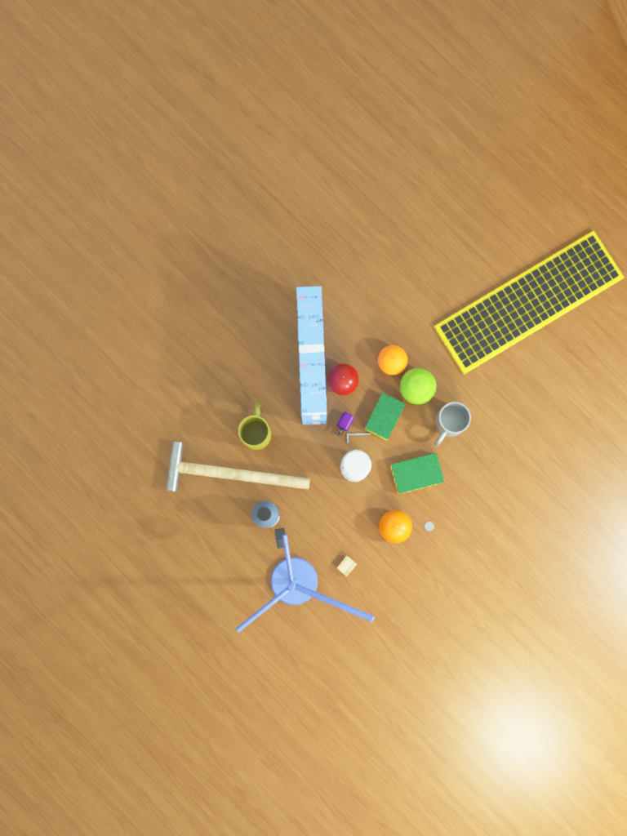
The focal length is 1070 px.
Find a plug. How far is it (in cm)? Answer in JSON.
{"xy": [344, 422], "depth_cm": 241.6}
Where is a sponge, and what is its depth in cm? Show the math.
Pixel: (384, 416)
Endpoints: (375, 434), (393, 398)
Span in the image = sqrt((393 - 375)^2 + (434 - 398)^2) = 40 px
Real span ≈ 9.3 cm
Depth = focal length * real span / span in the image = 1070 * 9.3 / 40 = 248.8 cm
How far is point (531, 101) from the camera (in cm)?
252.0
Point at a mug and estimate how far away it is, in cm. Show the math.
Pixel: (255, 430)
Endpoints: (238, 433), (266, 422)
Span in the image = sqrt((266 - 238)^2 + (433 - 422)^2) = 30 px
Real span ≈ 6.7 cm
Depth = focal length * real span / span in the image = 1070 * 6.7 / 30 = 239.0 cm
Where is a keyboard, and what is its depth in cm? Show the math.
Pixel: (528, 302)
Endpoints: (449, 349), (609, 254)
Span in the image = sqrt((609 - 449)^2 + (349 - 254)^2) = 186 px
Real span ≈ 43.2 cm
Depth = focal length * real span / span in the image = 1070 * 43.2 / 186 = 248.5 cm
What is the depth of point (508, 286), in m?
2.457
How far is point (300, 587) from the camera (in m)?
2.209
